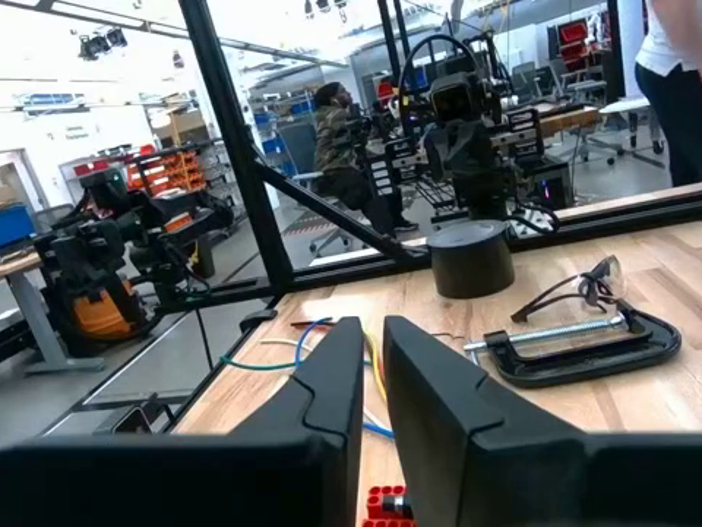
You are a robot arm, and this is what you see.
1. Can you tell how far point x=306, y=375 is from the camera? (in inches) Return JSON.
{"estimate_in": 2.9}
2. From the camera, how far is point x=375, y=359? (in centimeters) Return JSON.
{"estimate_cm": 50.9}
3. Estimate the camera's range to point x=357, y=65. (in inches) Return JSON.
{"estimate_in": 204.6}
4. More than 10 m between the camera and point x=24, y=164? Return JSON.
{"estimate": false}
